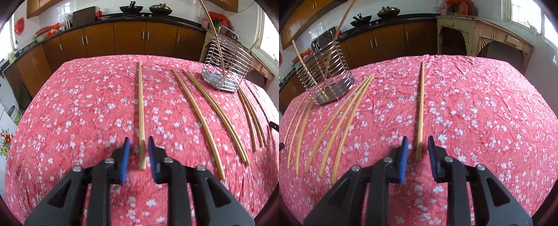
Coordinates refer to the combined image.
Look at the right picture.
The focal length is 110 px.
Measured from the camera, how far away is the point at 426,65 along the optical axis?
10.65 inches

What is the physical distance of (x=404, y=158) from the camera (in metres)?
0.084

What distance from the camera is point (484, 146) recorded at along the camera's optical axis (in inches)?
4.79

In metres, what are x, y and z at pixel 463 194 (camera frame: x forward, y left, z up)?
(0.041, -0.024, -0.043)

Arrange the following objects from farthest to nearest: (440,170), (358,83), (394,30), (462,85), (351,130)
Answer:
(394,30) → (358,83) → (462,85) → (351,130) → (440,170)

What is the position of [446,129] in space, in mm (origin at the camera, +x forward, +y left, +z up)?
(143, -39, -23)

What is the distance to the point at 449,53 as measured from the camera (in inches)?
34.43

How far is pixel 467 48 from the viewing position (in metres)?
0.551

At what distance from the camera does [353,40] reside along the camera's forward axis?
88.8cm

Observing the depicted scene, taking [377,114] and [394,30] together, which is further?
[394,30]

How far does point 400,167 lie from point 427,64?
0.885 ft

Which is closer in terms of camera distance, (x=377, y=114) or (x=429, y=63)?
(x=377, y=114)

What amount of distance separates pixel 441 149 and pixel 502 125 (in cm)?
13.0

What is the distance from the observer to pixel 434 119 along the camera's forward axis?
156mm

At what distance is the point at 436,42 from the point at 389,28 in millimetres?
609

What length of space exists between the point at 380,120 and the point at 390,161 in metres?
0.099

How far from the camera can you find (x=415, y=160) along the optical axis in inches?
4.67
